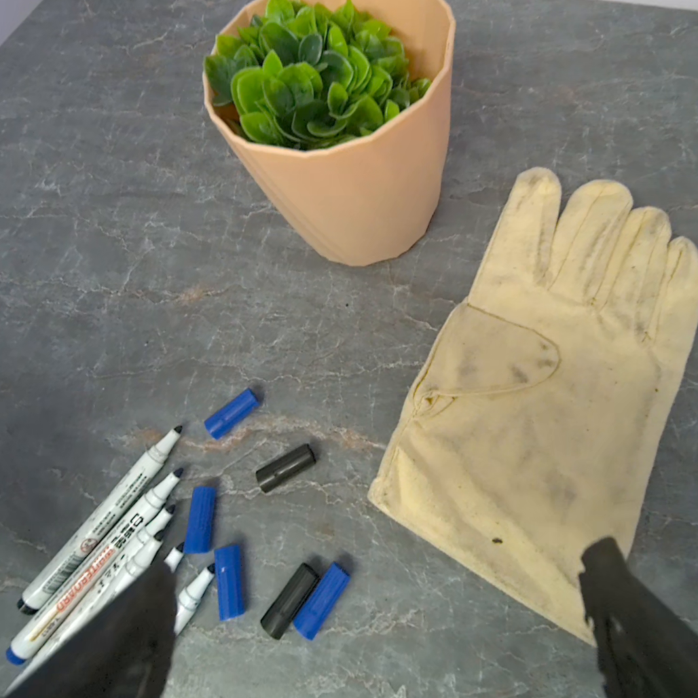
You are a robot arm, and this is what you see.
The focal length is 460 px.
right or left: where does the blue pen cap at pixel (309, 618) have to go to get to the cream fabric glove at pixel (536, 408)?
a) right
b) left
a) right
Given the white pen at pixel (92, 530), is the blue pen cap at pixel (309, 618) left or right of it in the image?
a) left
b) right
b) right
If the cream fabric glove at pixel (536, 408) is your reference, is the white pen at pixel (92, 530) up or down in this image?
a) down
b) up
a) down
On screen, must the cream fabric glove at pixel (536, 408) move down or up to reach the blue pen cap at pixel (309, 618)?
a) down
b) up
a) down
